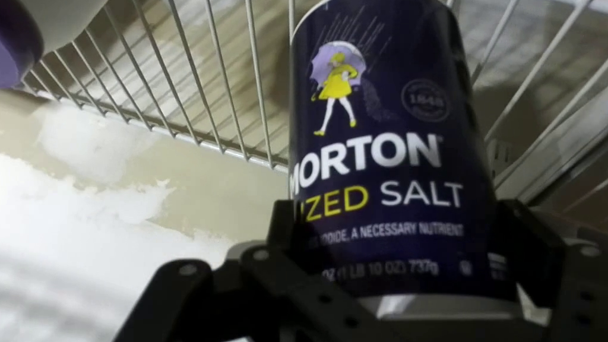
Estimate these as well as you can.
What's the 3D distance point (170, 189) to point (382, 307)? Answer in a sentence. Going straight from point (170, 189) to point (382, 307) covers 35.4 cm.
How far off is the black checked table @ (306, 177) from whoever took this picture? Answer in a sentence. The camera can't see the black checked table from here.
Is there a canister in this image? Yep
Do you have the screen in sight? Nope
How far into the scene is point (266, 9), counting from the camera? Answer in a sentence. Looking through the camera, point (266, 9) is about 23.6 cm away.
